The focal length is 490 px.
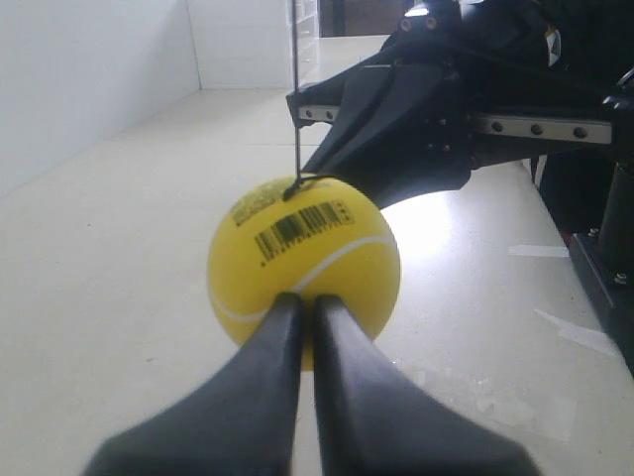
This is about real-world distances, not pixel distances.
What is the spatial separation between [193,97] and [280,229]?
1062 millimetres

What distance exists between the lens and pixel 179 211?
0.597 meters

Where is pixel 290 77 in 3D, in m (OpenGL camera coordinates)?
(-0.058, 0.328, -1.162)

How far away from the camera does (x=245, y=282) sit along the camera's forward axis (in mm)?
129

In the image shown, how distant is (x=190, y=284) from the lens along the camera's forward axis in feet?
1.507

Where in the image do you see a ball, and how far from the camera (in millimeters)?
(307, 263), 127 millimeters

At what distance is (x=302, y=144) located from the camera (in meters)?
0.785

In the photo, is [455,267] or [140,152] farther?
[140,152]

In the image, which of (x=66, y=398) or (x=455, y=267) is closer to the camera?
(x=66, y=398)

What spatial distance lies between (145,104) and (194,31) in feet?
0.924

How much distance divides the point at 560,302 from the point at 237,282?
358 mm

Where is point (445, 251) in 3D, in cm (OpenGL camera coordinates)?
(12.9, -3.5, -48.4)

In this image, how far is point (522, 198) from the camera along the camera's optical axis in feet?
1.885

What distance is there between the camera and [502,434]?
0.300 metres

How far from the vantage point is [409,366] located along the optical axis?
0.352 metres

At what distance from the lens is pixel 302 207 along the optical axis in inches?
5.32

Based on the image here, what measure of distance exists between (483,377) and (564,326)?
9.0 cm

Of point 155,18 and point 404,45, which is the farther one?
point 155,18
